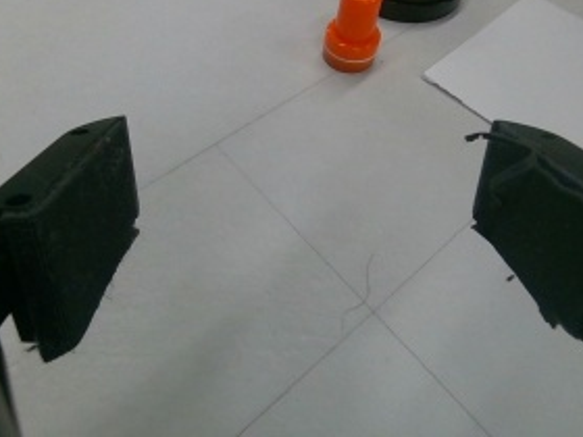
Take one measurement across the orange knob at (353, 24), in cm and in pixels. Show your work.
Physical size ≈ 2.3 cm
Endpoints: (334, 18), (380, 34)
Size in the image = √((380 - 334)² + (34 - 18)²) = 49 px
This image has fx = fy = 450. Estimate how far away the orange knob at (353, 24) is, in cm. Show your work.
Depth = focal length × physical size / size in the image = 450 × 2.3 / 49 = 21.1 cm
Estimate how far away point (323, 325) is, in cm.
14.9
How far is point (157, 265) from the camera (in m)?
0.158
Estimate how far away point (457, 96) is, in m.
0.210
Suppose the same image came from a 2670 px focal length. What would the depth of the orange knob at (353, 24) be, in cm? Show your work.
Depth = focal length × physical size / size in the image = 2670 × 2.3 / 49 = 125.3 cm
